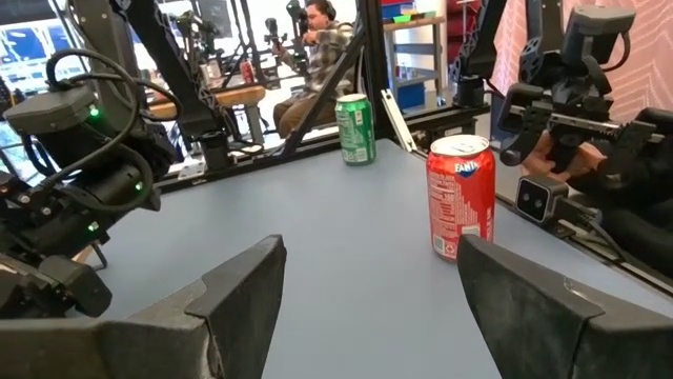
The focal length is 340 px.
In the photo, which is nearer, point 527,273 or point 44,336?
point 44,336

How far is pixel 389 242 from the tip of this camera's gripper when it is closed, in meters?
0.322

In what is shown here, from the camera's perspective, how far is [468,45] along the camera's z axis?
761mm

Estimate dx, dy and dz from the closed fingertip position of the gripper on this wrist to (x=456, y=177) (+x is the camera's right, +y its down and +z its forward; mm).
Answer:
(100, -34, 210)

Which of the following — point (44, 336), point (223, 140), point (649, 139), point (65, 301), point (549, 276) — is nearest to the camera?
point (44, 336)

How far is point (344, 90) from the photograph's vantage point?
741 mm

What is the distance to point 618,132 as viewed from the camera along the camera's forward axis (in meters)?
0.343

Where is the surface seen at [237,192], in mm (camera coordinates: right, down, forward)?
(-189, -2, 629)

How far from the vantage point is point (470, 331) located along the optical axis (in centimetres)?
29.1

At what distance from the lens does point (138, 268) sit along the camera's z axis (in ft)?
1.454

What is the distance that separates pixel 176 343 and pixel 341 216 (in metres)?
0.452

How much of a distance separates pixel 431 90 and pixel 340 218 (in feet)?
11.350

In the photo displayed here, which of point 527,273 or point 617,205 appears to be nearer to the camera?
point 527,273

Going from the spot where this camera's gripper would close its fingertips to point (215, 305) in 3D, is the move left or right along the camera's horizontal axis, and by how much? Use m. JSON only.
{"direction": "left", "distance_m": 0.033}

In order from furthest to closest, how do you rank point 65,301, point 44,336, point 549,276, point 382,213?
point 382,213 → point 65,301 → point 549,276 → point 44,336

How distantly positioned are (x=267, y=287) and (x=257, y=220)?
1.466 ft

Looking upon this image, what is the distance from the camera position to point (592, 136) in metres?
0.359

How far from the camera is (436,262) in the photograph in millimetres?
379

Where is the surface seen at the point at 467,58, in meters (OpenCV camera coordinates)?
(0.290, -0.305, 0.768)

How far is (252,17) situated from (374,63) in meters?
2.206

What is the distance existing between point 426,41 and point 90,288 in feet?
12.594

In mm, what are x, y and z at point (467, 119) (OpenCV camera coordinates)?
(306, -176, 814)

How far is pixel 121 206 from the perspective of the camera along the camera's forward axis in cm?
32.4

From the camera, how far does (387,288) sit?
351mm

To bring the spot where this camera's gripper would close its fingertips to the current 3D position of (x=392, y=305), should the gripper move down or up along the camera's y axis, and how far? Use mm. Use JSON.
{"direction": "down", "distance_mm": 90}

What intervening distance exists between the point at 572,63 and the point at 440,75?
3435mm

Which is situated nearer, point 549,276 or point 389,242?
point 549,276
